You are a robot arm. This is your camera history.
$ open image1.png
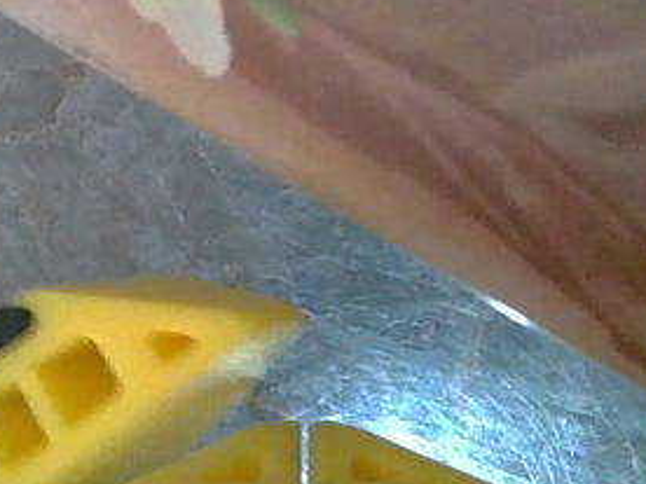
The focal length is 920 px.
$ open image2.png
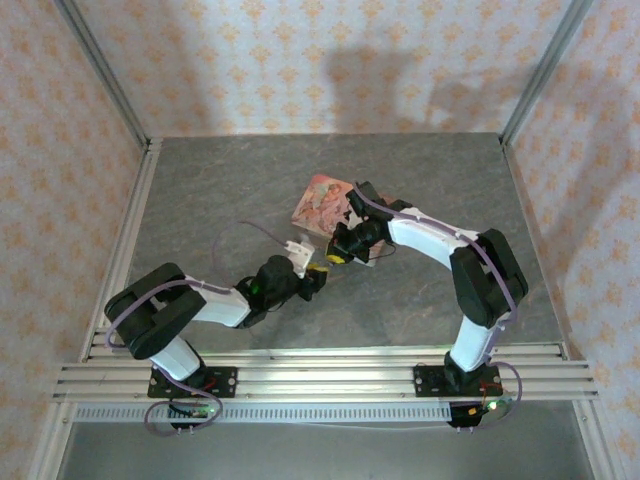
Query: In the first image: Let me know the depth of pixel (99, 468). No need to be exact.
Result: 14 centimeters
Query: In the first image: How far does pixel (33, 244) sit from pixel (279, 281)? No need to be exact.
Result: 11 centimeters
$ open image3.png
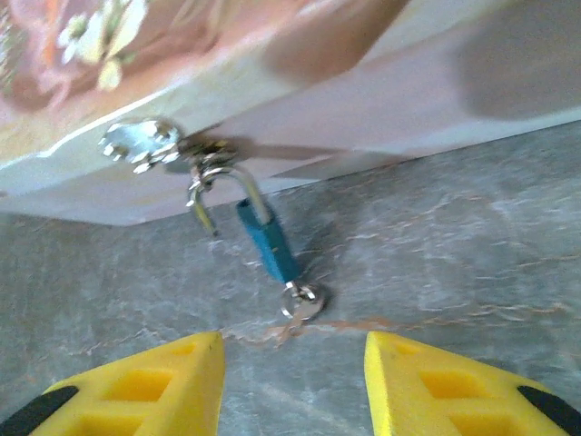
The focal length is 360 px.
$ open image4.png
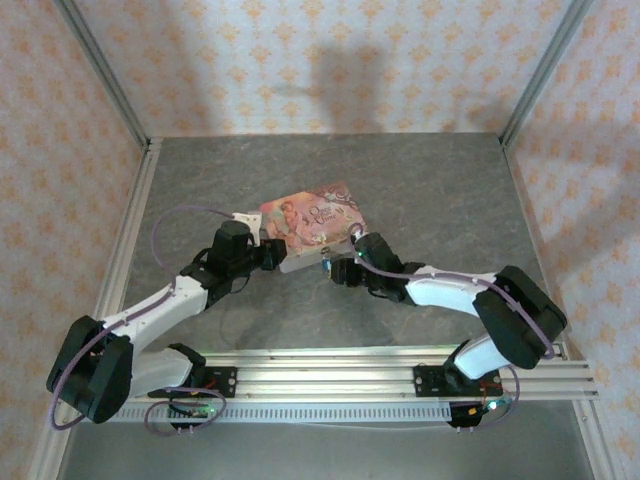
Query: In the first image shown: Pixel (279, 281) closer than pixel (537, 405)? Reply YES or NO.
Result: NO
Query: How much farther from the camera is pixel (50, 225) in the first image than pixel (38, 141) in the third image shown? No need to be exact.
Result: 19 centimeters
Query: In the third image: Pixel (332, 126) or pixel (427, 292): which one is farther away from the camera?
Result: pixel (427, 292)
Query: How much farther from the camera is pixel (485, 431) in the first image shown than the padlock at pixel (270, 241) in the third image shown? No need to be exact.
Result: 8 centimeters
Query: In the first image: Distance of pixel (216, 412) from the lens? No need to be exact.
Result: 15 centimeters
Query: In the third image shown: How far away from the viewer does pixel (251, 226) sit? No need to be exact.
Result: 12 centimeters
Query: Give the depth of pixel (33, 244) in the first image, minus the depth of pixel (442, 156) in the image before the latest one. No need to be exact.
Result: 17 centimeters
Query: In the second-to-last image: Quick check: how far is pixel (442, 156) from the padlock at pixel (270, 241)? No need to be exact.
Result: 7 centimeters
